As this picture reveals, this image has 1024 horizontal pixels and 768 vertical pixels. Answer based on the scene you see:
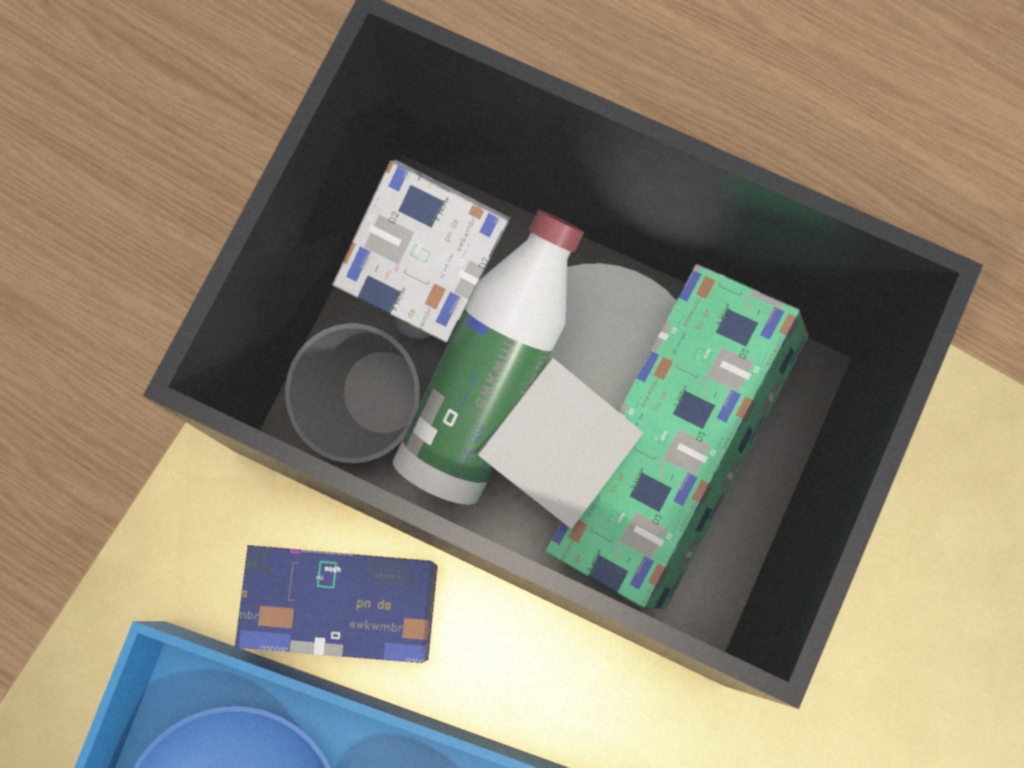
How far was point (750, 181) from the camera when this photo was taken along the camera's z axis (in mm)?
678

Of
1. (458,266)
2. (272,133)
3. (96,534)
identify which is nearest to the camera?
(458,266)

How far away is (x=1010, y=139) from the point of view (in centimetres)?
167.8

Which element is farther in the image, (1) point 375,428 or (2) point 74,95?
(2) point 74,95

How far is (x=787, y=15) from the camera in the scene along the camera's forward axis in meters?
1.713

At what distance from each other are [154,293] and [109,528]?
1.035 feet

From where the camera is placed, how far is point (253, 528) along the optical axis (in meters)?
0.860

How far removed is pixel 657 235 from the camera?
82.5 centimetres

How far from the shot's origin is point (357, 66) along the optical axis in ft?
2.362

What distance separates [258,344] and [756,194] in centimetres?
32.1

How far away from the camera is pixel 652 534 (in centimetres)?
74.1

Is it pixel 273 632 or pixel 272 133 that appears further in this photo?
pixel 272 133

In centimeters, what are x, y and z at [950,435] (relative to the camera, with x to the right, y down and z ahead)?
(31.2, 3.7, 87.2)

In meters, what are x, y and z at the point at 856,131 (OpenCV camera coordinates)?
(0.473, -0.346, 1.680)

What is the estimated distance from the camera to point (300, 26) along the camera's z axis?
171.0cm

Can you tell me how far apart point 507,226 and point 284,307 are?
7.47 inches

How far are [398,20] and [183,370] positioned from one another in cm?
23.1
